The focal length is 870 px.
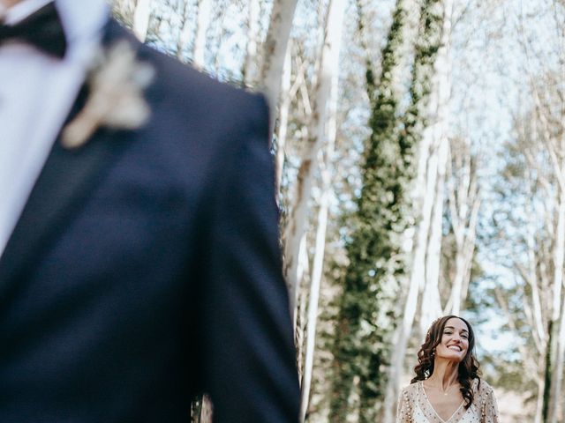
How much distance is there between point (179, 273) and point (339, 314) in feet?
50.1

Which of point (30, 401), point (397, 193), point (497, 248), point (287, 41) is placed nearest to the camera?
point (30, 401)

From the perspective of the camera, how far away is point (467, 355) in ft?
22.7

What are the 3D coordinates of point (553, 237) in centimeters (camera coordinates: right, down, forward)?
(732, 70, 2339)

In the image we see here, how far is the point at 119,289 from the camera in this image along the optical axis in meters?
0.87

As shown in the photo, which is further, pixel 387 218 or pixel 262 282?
pixel 387 218

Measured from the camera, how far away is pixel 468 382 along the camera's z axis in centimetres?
686

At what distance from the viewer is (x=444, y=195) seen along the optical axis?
26625mm

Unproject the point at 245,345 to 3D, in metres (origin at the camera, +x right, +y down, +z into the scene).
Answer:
(-0.04, 0.14, 0.90)

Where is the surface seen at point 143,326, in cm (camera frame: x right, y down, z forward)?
(-14, 12, 89)

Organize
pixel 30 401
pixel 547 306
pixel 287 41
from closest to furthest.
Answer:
pixel 30 401, pixel 287 41, pixel 547 306

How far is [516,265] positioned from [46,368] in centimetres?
2966

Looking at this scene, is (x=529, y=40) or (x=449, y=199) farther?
(x=449, y=199)

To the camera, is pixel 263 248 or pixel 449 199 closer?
pixel 263 248

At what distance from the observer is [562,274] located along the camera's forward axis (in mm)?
22969

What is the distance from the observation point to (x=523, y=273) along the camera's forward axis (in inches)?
1077

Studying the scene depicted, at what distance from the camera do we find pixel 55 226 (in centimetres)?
85

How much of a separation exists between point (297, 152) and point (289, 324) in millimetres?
22016

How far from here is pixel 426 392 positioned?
7.07 metres

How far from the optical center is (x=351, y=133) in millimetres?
25656

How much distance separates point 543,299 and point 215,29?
12.7 metres

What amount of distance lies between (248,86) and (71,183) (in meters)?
0.45

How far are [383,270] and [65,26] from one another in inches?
575
